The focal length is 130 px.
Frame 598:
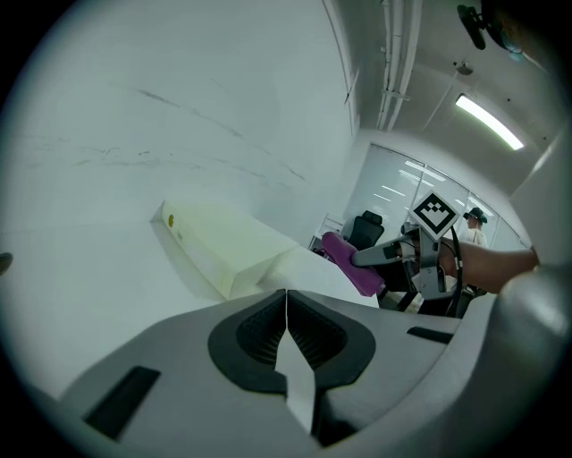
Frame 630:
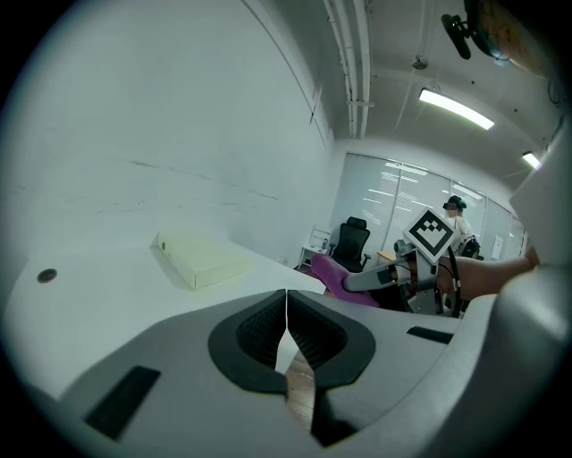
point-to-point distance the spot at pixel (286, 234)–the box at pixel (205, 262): 127.7 cm.
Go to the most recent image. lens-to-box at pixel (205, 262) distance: 35.7 cm.
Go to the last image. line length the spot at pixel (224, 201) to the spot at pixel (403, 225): 302.7 cm.
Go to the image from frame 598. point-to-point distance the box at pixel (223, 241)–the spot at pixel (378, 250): 27.6 cm.
